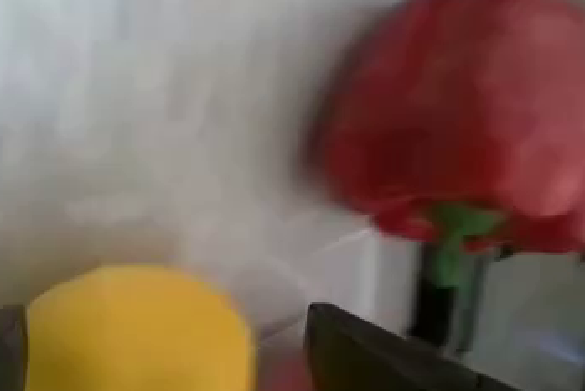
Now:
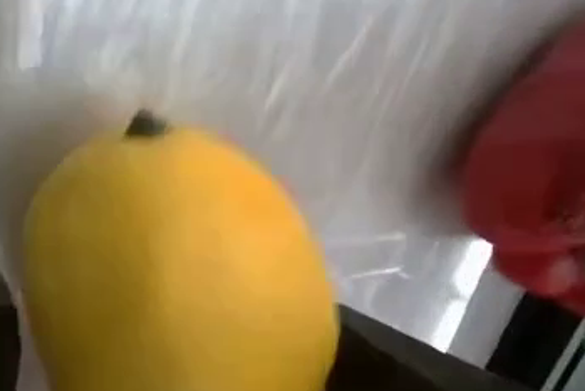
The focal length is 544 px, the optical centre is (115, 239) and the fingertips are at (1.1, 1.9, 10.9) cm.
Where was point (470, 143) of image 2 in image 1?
[317, 138]
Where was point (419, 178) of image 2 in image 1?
[288, 171]
